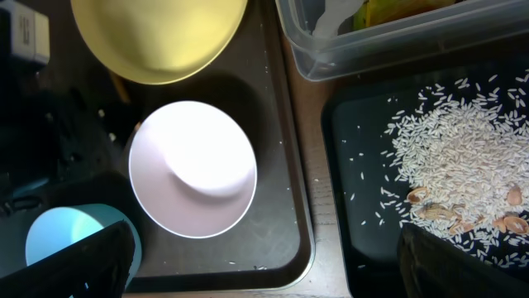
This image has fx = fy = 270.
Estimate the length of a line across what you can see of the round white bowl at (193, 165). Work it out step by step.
True size ≈ 12.1 cm
Opposite edges: (193, 101), (193, 237)
Size in the image = 237 − 101 = 136 px
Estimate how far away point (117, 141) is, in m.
0.24
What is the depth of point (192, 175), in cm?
27.9
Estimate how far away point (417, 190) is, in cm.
23.4
